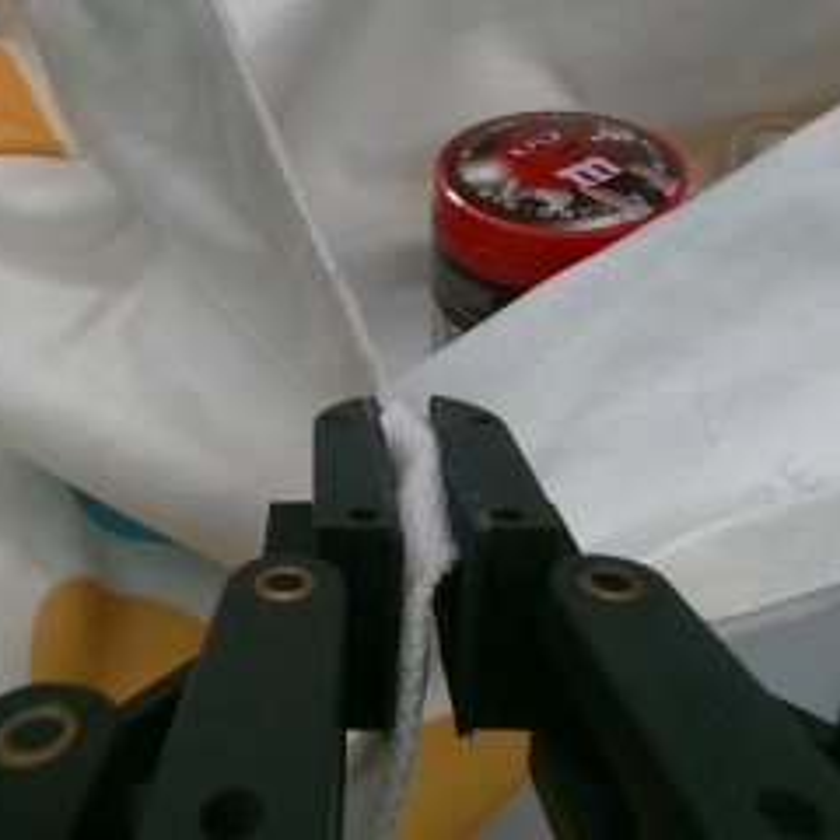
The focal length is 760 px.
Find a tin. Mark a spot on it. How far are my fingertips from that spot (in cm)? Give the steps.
Where the fingertips would meet: at (391, 470), depth ≈ 11.4 cm
Tin: at (554, 201), depth ≈ 18.3 cm
Forward = object depth - fingertip depth = 18.3 - 11.4 = 6.9 cm
Right of the fingertips ≈ 4.5 cm
Down from the fingertips ≈ -6.0 cm
Distance = sqrt(forward^2 + right^2 + down^2) = sqrt(6.9^2 + 4.5^2 + (-6.0)^2) = 10.2 cm
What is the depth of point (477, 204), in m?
0.187
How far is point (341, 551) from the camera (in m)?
0.078
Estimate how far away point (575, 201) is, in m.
0.182
